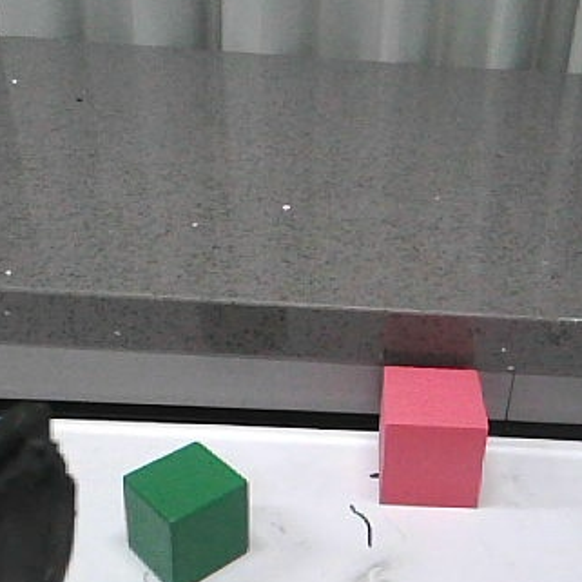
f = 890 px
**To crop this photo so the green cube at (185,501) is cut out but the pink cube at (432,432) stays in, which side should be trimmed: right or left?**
left

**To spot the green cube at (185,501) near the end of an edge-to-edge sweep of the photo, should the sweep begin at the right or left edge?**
right

